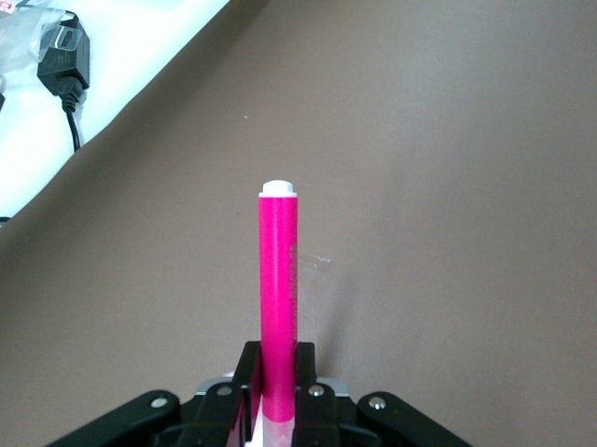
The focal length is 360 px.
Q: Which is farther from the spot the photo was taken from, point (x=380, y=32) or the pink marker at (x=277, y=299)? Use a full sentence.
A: Looking at point (x=380, y=32) and the pink marker at (x=277, y=299), the one further back is point (x=380, y=32).
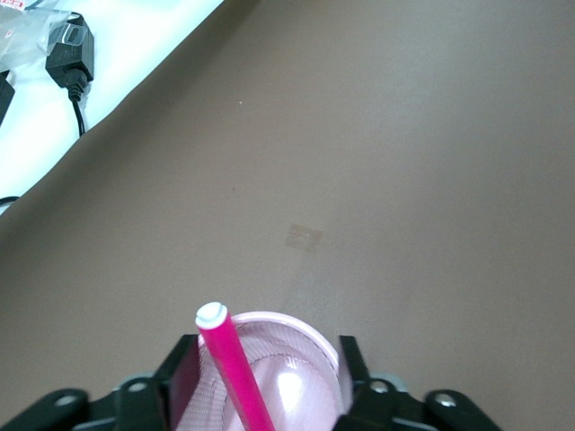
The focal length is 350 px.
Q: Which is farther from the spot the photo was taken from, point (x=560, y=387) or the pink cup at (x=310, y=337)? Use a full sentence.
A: Looking at point (x=560, y=387) and the pink cup at (x=310, y=337), the one further back is point (x=560, y=387).
